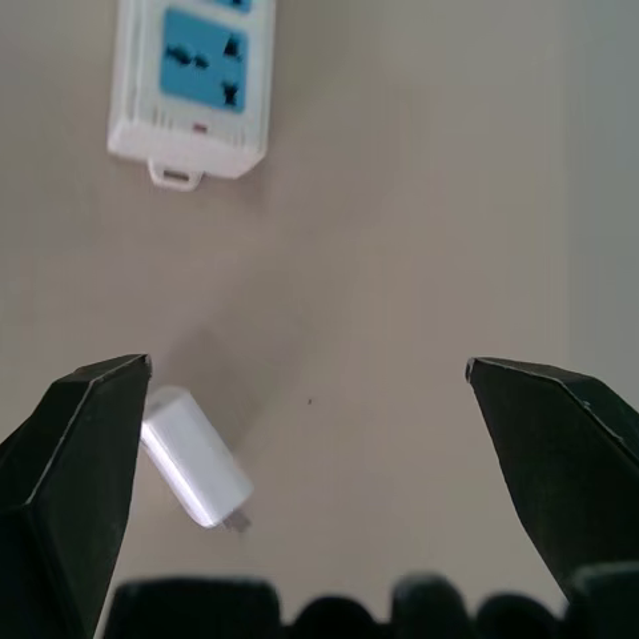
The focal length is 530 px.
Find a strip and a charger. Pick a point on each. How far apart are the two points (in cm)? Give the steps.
Strip: at (192, 81), depth ~ 18.2 cm
Charger: at (192, 457), depth ~ 18.3 cm
Gap in the image plane ~ 13.0 cm
Depth gap = 18.3 - 18.2 = 0.1 cm
Total distance = sqrt(gap in the image plane**2 + depth gap**2) = sqrt(13.0**2 + 0.1**2) = 13.0 cm
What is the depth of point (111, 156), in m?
0.21
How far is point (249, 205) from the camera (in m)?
0.23
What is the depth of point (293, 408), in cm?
23.8
